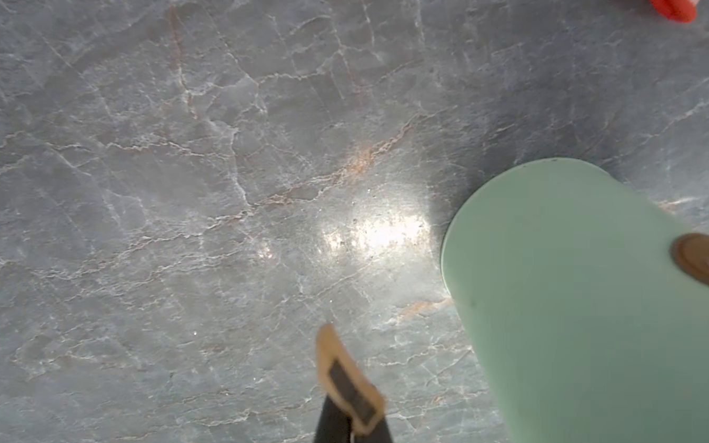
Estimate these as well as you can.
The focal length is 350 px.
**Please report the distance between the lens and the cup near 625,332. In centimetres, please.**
10.4

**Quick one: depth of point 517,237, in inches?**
6.0

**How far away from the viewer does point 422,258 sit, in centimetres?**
20.9

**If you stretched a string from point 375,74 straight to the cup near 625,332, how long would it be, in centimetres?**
12.5

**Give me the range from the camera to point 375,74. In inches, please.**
6.2

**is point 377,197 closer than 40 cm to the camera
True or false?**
True.

